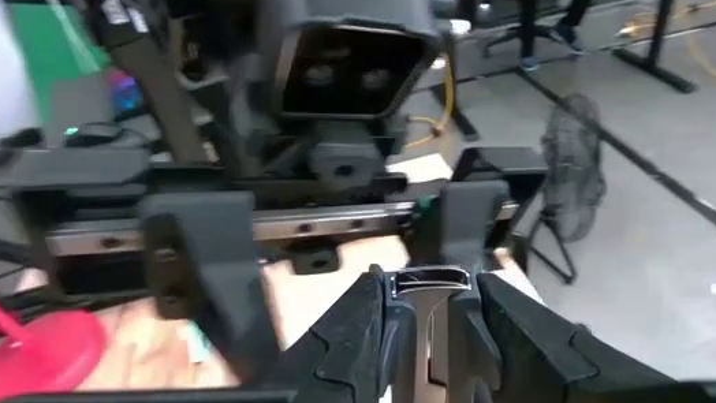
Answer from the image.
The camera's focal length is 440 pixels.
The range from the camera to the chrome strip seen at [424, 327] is 4.0 inches.
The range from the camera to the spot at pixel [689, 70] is 109.3 inches.
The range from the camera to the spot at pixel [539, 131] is 98.5 inches.
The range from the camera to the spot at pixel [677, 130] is 89.8 inches.
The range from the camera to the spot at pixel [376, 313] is 3.2 inches.
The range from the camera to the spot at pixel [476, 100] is 115.5 inches.
